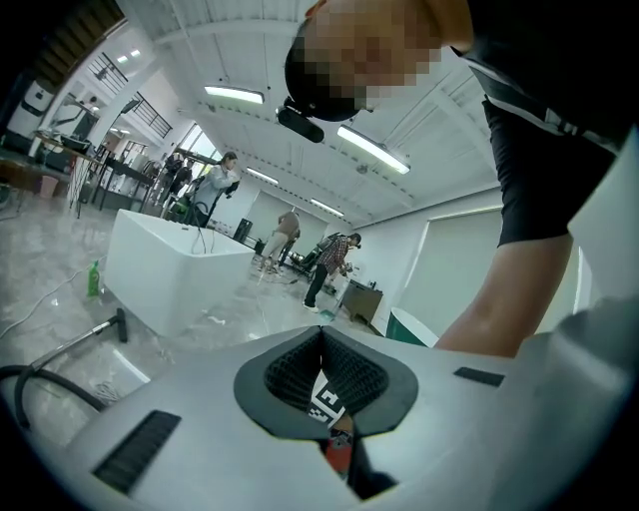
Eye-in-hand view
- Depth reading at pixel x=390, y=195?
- 2.95 m.
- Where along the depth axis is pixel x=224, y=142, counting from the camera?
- 3.68 m.
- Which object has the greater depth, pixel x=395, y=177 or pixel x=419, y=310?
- Pixel x=395, y=177.
